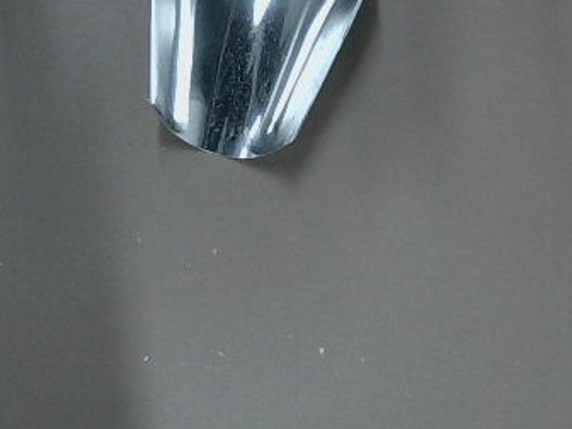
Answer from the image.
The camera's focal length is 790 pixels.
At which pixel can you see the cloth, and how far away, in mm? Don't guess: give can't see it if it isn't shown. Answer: can't see it
How far is pixel (126, 5) from where the picture was taken? Answer: 371 mm
